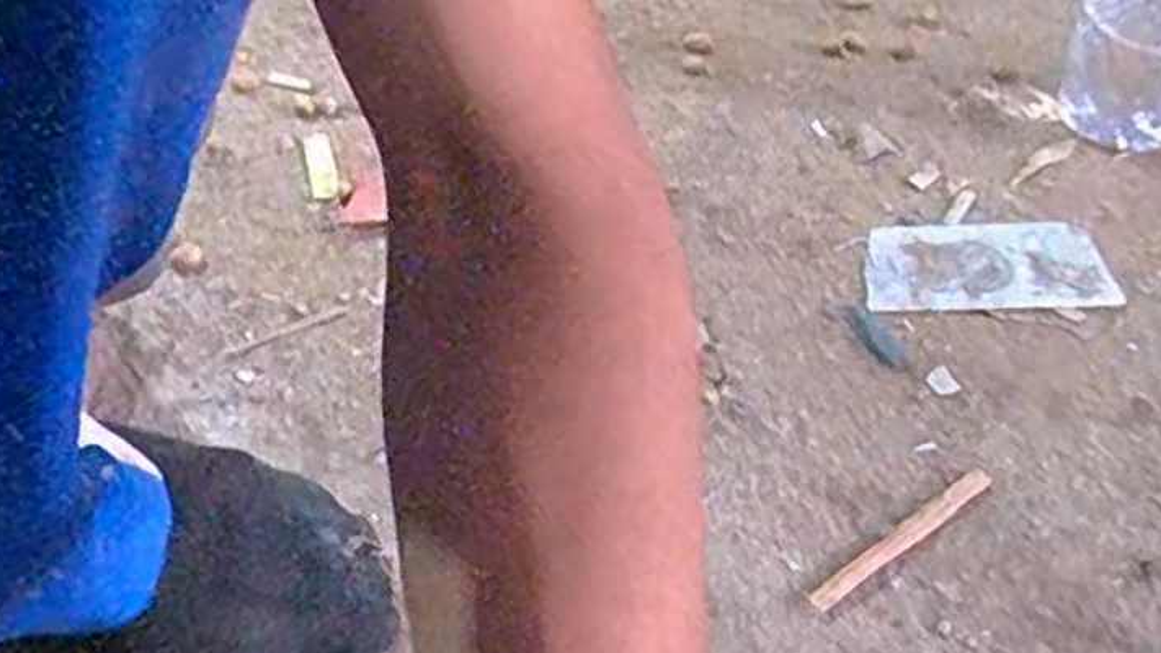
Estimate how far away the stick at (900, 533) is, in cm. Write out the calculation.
Endpoints: (812, 607), (987, 474)
Actual span: about 9.5 cm
Apparent span = sqrt((987 - 812)^2 + (607 - 474)^2) = 220 px
Focal length: about 1100 px
Depth = focal length * actual span / apparent span = 1100 * 9.5 / 220 = 47.5 cm
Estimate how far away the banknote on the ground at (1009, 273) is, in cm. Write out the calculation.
Endpoints: (862, 273), (1108, 268)
Actual span: about 13.6 cm
Apparent span = sqrt((1108 - 862)^2 + (273 - 268)^2) = 246 px
Depth = focal length * actual span / apparent span = 1100 * 13.6 / 246 = 60.8 cm
